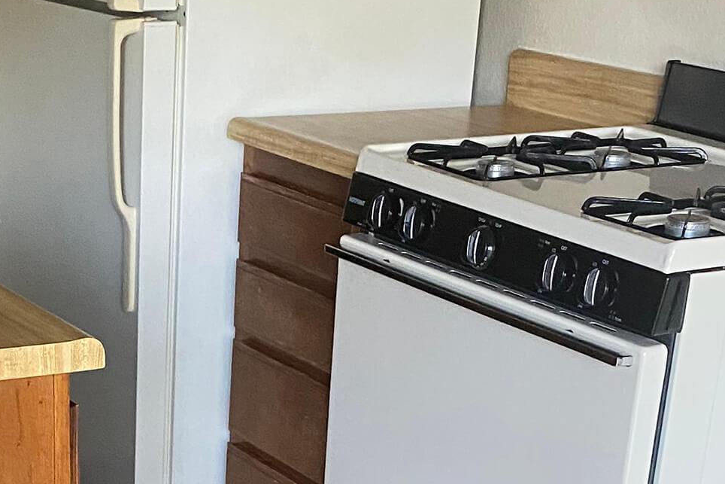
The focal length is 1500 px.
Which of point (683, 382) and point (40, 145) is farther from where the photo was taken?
point (40, 145)

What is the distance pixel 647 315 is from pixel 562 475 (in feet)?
0.90

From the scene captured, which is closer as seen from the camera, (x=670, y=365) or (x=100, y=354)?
(x=100, y=354)

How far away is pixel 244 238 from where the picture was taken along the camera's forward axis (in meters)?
2.81

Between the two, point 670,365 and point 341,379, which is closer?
point 670,365

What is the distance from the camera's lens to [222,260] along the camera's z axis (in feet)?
9.35

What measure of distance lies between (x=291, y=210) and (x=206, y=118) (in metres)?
0.25

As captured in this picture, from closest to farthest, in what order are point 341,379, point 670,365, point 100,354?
point 100,354, point 670,365, point 341,379

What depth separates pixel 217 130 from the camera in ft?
9.08

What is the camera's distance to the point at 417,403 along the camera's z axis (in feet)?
7.51

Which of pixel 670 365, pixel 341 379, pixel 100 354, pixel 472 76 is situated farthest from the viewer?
pixel 472 76

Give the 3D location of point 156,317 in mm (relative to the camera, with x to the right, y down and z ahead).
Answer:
(-385, 142, 2795)

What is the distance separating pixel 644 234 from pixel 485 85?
1.21 meters

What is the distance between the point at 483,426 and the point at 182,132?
880 millimetres

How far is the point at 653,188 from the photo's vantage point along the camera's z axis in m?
2.28

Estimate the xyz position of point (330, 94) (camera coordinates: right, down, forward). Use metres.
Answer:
(-0.06, -0.28, 2.87)

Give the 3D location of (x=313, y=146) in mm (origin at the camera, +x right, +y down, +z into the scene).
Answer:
(-83, -163, 2566)

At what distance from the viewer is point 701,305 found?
1931 millimetres

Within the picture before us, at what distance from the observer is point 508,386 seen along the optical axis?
6.93ft

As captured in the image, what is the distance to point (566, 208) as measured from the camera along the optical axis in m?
2.10

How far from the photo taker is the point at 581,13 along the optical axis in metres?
2.88

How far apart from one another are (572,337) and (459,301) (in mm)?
226

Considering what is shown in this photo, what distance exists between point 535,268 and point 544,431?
0.72ft
